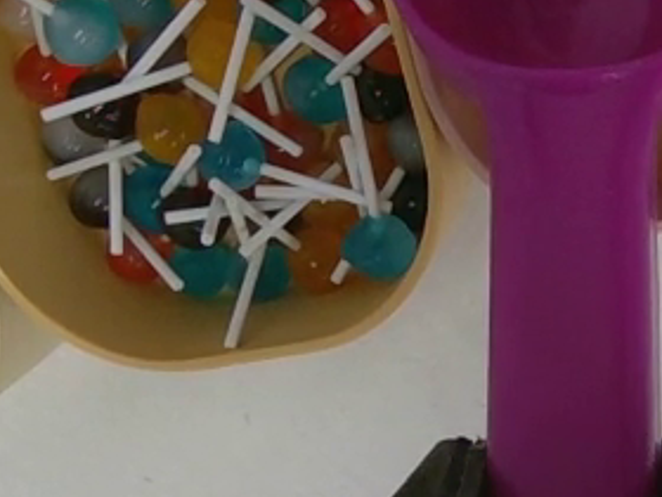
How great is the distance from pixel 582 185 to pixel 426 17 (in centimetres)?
3.9

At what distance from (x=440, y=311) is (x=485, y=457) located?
0.126m

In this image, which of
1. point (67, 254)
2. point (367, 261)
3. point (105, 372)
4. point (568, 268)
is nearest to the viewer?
point (568, 268)

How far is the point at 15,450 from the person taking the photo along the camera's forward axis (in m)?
0.312

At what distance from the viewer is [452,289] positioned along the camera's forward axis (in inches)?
9.96

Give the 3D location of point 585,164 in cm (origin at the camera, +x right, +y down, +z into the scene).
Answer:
(3.4, -1.1, 13.6)

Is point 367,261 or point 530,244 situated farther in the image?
point 367,261

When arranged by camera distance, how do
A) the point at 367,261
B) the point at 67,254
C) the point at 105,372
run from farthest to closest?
the point at 105,372 > the point at 67,254 > the point at 367,261

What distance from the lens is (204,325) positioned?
0.241 metres

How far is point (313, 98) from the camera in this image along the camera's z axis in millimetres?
227

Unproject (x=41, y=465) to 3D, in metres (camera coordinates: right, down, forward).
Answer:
(-0.079, 0.061, 0.311)

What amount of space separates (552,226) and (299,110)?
0.105m

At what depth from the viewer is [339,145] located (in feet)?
0.765

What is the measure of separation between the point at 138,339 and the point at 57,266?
0.025 metres

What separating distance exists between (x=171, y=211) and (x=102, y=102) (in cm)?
2.6

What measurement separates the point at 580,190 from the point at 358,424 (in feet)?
0.499

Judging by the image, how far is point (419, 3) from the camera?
0.159 metres

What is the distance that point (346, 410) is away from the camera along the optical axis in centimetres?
27.4

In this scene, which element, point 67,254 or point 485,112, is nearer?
point 485,112

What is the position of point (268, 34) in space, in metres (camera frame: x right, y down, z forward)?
(-0.011, -0.043, 0.222)

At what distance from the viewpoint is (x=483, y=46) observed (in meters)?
0.154

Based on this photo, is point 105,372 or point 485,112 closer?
point 485,112

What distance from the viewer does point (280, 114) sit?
0.235 metres
